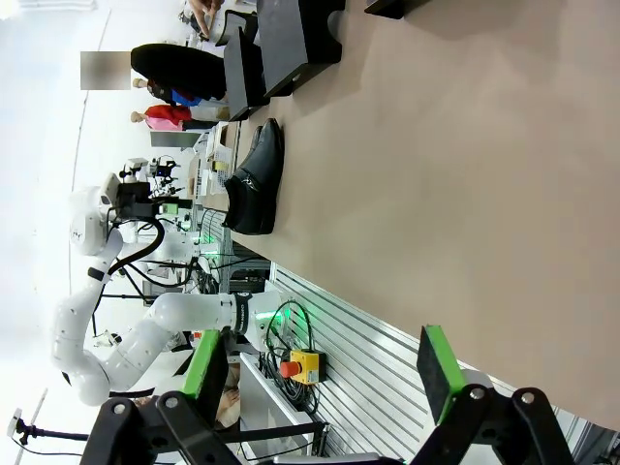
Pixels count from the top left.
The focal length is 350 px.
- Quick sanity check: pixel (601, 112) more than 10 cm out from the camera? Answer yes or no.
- yes
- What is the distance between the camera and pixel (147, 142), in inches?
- Somewhere near 176.8 in.
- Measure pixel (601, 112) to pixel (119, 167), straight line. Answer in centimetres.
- ~511.0 cm
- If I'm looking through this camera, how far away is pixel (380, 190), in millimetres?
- The camera is 434 mm from pixel (380, 190).
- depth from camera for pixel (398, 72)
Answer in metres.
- 0.403 m.
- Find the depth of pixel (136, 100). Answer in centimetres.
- It's 443.0 cm away.
